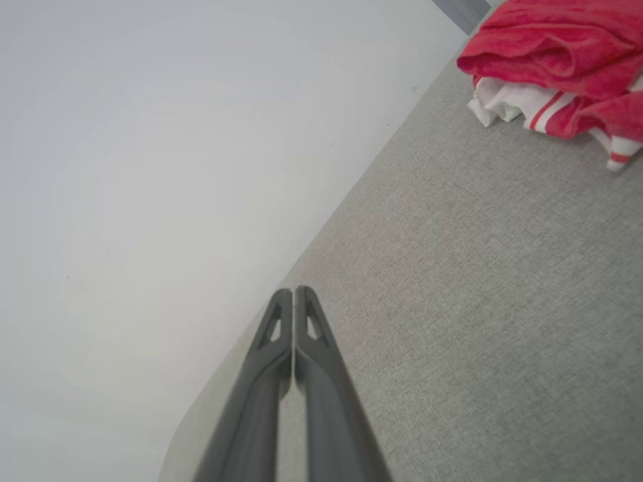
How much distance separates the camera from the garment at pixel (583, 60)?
Roughly 167mm.
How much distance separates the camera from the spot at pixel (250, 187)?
Roughly 611mm.
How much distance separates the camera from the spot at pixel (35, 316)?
Roughly 662mm.
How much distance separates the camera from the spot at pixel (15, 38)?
Roughly 431mm.
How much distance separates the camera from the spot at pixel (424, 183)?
Roughly 291mm.
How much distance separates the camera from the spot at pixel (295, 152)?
Roughly 596mm.
